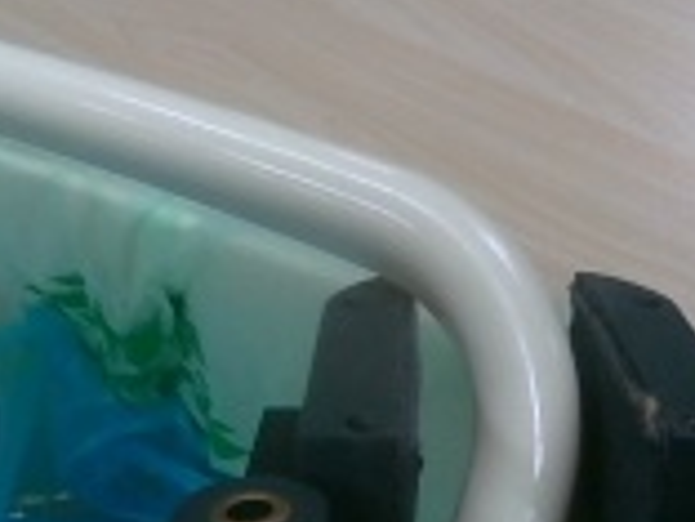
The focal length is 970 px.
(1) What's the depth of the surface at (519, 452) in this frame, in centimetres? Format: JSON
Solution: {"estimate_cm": 8.6}
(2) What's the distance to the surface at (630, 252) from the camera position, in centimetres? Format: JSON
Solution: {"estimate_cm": 30.0}
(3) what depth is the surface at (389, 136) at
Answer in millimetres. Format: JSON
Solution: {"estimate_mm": 337}
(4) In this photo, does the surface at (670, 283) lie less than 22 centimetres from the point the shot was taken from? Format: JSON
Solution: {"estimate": false}
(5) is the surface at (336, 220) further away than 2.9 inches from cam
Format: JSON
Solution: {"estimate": true}
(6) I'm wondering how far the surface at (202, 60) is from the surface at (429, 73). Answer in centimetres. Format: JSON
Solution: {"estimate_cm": 8.5}
